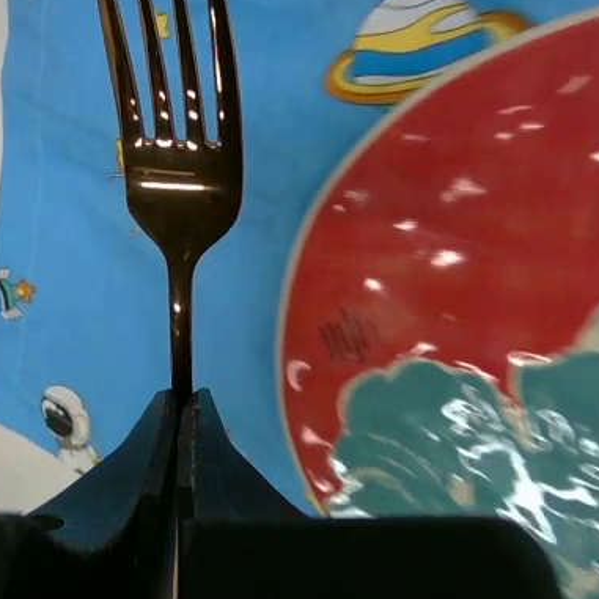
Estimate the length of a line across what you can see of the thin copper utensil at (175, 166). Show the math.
Actual size ≈ 2.3 cm
Opposite edges: (124, 174), (243, 157)
Apparent size = √((243 − 124)² + (174 − 157)²) = 120 px
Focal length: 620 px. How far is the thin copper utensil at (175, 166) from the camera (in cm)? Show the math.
Distance from the camera = focal length × actual size / apparent size = 620 × 2.3 / 120 = 11.9 cm
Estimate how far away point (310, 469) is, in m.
0.234
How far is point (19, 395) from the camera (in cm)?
34.4
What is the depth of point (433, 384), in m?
0.213
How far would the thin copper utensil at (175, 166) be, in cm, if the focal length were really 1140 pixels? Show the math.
Distance from the camera = focal length × actual size / apparent size = 1140 × 2.3 / 120 = 21.9 cm
